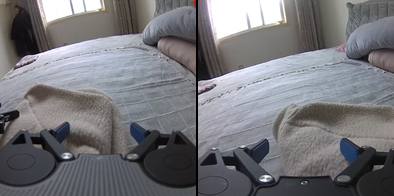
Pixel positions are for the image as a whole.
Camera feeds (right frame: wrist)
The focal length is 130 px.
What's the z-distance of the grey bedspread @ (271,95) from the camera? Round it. Close to 59 centimeters.
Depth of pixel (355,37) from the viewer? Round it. Estimated at 87 centimeters.
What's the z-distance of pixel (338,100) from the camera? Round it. 46 centimeters.
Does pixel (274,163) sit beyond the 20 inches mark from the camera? nope
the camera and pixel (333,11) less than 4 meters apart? yep
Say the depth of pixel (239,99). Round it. It's about 61 centimeters away.
